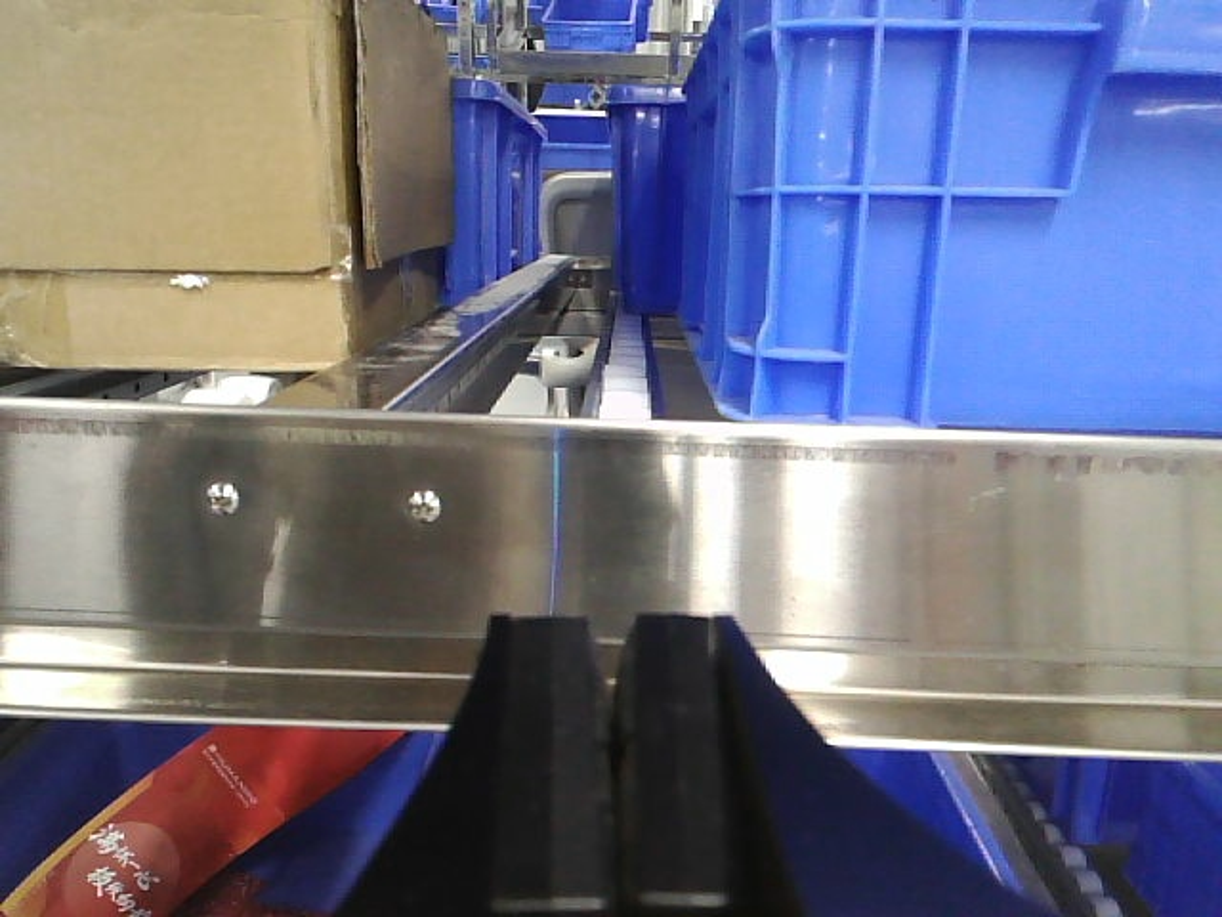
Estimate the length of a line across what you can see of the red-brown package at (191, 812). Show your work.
Actual span ≈ 10.2 cm
Edge pixels: (159, 769), (229, 862)
Apparent span = sqrt((229 - 159)^2 + (862 - 769)^2) = 116 px
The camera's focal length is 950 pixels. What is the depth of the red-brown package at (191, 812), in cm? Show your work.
Depth = focal length * actual span / apparent span = 950 * 10.2 / 116 = 83.5 cm
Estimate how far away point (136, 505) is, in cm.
27.2
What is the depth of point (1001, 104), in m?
0.307
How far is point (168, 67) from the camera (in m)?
0.413
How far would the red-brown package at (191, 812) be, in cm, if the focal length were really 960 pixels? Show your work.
Depth = focal length * actual span / apparent span = 960 * 10.2 / 116 = 84.4 cm
